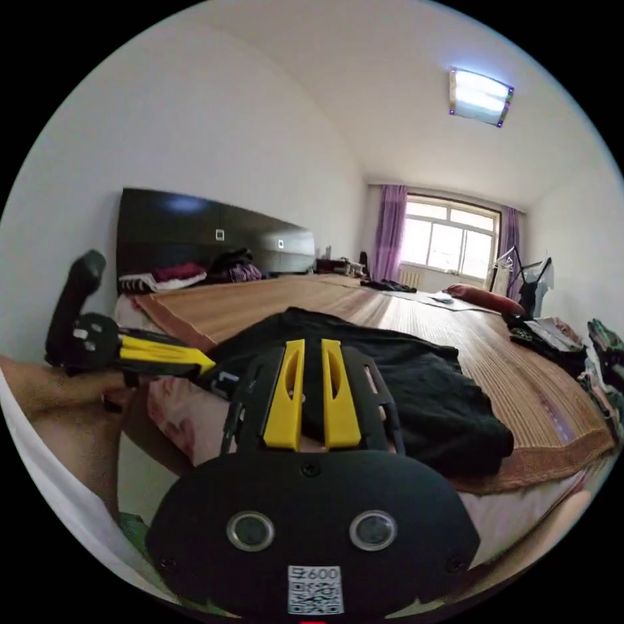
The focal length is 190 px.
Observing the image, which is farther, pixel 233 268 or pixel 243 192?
pixel 243 192

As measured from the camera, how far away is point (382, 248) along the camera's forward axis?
4.619m

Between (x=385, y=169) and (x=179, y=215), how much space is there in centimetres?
464.9

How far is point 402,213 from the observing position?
4.233m

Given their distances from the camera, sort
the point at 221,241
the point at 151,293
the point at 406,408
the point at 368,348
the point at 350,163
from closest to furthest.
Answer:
the point at 406,408 < the point at 368,348 < the point at 151,293 < the point at 221,241 < the point at 350,163

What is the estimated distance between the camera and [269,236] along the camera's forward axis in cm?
197.2

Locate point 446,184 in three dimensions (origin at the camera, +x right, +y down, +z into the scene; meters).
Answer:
(3.252, -3.128, 3.252)

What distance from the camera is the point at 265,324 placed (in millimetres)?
450

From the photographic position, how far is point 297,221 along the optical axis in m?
2.419

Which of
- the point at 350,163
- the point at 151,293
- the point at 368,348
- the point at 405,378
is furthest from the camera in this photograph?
the point at 350,163

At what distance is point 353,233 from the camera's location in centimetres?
427.2

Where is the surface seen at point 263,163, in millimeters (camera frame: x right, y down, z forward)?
(-526, -1624, 1660)

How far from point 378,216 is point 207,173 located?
4.556m

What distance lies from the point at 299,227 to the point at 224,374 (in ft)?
8.273

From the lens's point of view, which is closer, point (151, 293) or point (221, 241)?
point (151, 293)

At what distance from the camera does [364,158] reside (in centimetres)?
339.4

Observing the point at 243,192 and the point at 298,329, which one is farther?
the point at 243,192

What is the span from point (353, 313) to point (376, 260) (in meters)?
4.590

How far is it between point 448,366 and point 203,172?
1955 millimetres

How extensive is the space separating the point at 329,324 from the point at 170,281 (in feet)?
2.593

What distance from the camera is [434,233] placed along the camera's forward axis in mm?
4139

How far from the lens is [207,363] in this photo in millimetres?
276

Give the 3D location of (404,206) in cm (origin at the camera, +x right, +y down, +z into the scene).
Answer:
(242.7, -278.9, 416.8)
